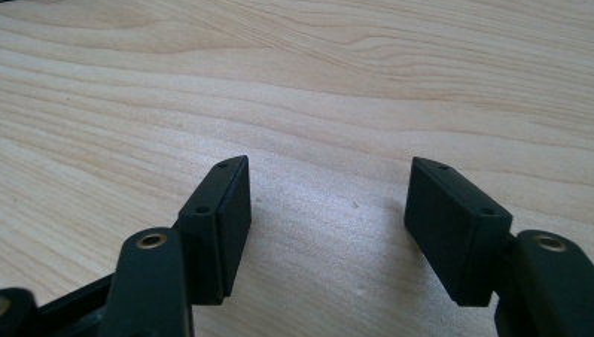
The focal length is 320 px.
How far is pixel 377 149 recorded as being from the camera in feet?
0.41

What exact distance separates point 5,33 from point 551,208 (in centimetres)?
24.6

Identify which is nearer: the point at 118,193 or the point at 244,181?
the point at 244,181

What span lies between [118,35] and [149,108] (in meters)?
0.05

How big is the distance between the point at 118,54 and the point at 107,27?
2.1 cm

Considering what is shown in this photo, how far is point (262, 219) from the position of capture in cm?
11.2

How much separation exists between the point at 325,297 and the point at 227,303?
0.03m

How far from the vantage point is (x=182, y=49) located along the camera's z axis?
151 mm

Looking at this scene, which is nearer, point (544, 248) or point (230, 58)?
point (544, 248)

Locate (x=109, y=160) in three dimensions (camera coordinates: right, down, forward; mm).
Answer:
(-70, -3, 122)

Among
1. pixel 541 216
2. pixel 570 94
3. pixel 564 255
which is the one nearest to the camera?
pixel 564 255

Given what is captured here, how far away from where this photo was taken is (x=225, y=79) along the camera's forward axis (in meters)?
0.14

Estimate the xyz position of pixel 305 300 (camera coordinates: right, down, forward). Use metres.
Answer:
(0.003, 0.040, 0.098)

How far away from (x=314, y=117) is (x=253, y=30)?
0.196 feet

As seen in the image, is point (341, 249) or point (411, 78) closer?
point (341, 249)

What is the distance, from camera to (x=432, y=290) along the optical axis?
0.10 metres

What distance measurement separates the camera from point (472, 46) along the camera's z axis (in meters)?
0.15

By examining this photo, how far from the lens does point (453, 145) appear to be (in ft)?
0.41

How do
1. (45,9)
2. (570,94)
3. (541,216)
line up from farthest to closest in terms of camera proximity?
1. (45,9)
2. (570,94)
3. (541,216)

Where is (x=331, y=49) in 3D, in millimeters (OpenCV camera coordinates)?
(16, -55, 150)

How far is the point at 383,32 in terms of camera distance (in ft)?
0.51

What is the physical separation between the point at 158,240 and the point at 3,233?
0.272 ft

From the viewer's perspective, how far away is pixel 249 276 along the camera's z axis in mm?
103
